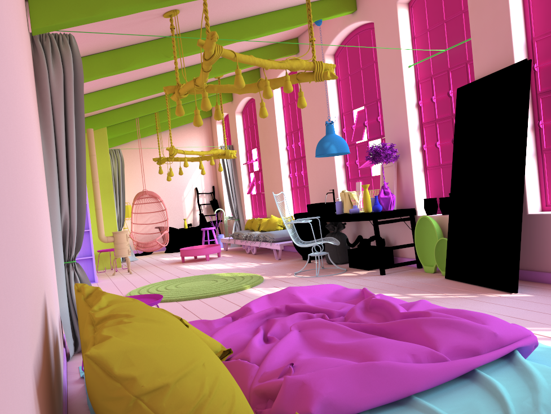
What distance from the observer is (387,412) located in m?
1.97

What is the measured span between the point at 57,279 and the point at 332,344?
8.87 ft

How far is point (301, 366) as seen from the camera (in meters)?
2.05

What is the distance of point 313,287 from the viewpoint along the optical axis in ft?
11.6

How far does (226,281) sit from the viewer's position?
6.99 meters

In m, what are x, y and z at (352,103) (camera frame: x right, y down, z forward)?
(1.28, -1.73, 8.37)

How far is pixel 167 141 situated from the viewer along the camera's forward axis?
14696 mm

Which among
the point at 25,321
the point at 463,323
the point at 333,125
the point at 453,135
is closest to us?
the point at 25,321

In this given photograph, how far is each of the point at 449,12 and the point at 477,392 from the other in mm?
5351

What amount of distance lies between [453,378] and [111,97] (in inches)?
289

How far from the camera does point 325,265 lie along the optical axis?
26.0 ft

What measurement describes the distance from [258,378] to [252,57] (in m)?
3.30

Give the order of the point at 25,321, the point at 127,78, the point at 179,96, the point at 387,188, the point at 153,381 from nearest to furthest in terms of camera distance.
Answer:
the point at 25,321
the point at 153,381
the point at 179,96
the point at 387,188
the point at 127,78

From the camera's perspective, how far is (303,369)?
2008 millimetres

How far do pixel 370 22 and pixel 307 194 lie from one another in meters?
3.69

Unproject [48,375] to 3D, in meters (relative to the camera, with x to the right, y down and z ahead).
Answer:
(-0.83, 0.62, 1.84)

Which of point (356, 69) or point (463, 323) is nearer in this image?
point (463, 323)

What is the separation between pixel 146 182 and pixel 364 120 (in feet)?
26.8

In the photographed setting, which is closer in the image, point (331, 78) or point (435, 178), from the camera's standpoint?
point (331, 78)

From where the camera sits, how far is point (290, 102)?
34.6ft

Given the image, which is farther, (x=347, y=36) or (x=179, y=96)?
(x=347, y=36)

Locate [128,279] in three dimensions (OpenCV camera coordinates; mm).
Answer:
(-2573, 1267, 8777)

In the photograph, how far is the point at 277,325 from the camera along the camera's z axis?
279 centimetres
